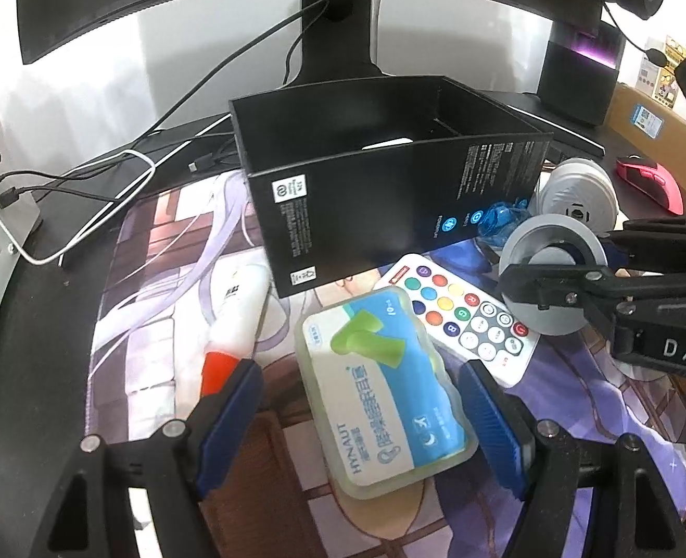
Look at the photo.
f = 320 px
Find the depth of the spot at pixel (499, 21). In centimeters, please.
46.4 cm

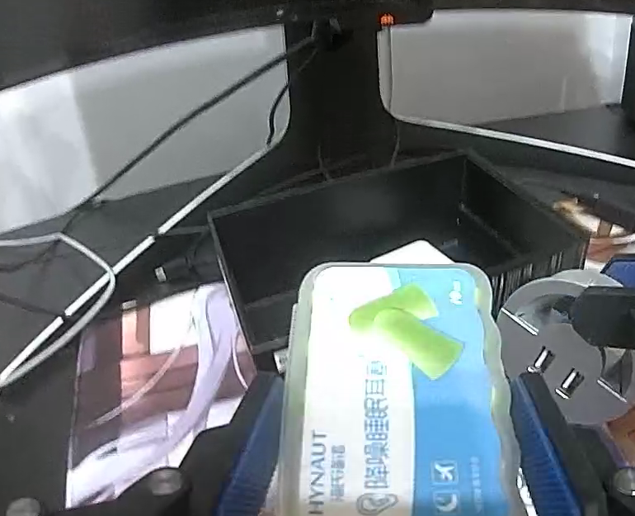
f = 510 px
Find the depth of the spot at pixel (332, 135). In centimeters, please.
48.8 cm

